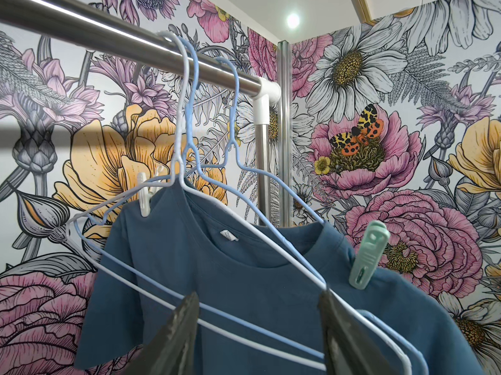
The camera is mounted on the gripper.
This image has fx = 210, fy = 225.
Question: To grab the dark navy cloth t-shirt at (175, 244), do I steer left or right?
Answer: Left

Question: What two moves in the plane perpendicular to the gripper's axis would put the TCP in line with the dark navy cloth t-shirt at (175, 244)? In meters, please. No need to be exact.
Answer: Left by 0.11 m / down by 0.10 m

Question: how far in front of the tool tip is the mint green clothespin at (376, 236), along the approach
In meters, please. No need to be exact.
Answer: 0.05 m

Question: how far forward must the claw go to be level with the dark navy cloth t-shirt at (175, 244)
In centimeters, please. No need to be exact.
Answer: 15 cm

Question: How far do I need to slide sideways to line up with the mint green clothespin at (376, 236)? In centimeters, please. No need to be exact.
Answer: Right by 8 cm

